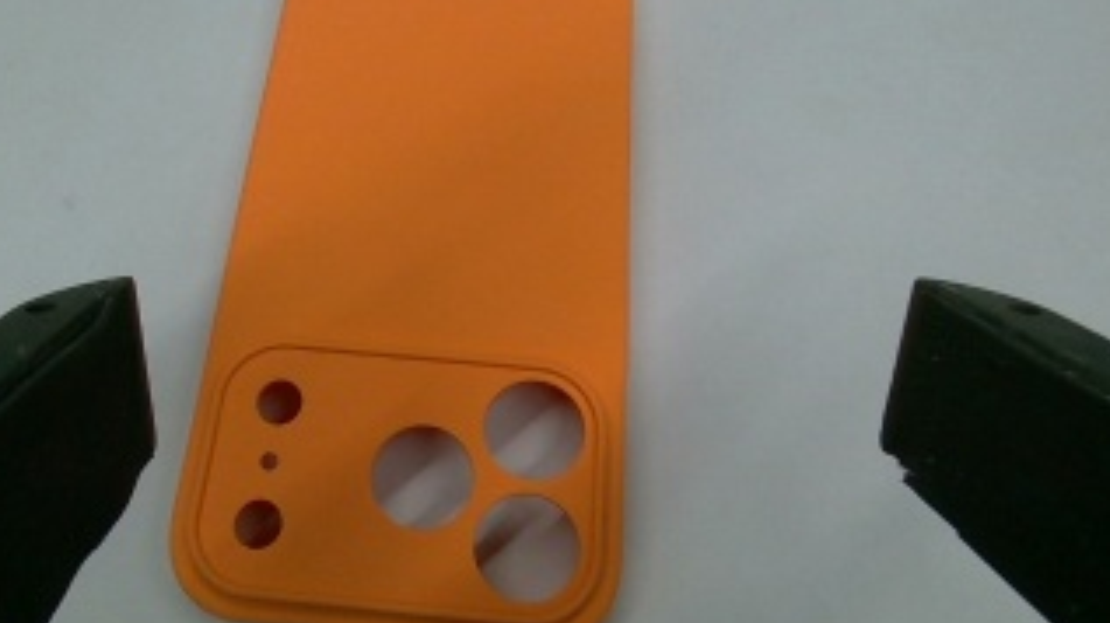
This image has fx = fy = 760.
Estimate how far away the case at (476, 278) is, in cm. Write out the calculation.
Actual size ≈ 7.5 cm
Edge pixels: (232, 251), (628, 295)
Size in pixels = √((628 − 232)² + (295 − 251)²) = 398 px
Depth = focal length × actual size ÷ size in pixels = 760 × 7.5 ÷ 398 = 14.3 cm
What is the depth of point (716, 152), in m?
0.17
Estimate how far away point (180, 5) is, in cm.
17.9
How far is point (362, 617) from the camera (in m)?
0.12
